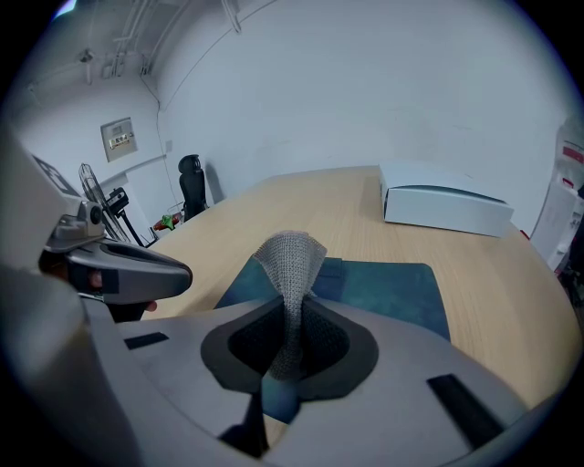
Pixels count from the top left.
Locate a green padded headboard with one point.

I can't find the green padded headboard in this picture.

